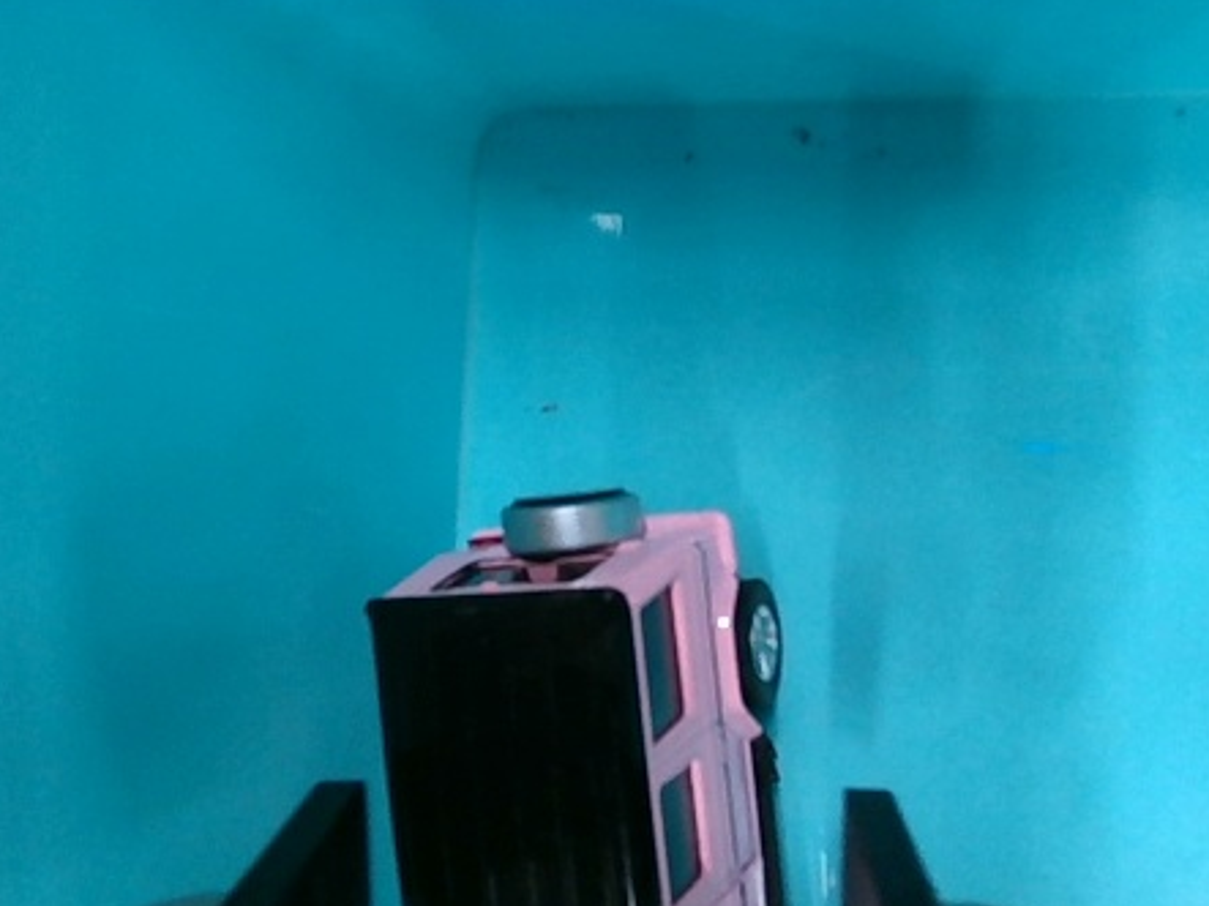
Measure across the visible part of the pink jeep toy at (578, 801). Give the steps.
Physical span ≈ 6.1 cm
Opposite edges: (393, 816), (774, 787)
Span in the image = √((774 - 393)² + (816 - 787)²) = 382 px
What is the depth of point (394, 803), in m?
0.151
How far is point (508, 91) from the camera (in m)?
0.194
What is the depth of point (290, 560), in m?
0.165
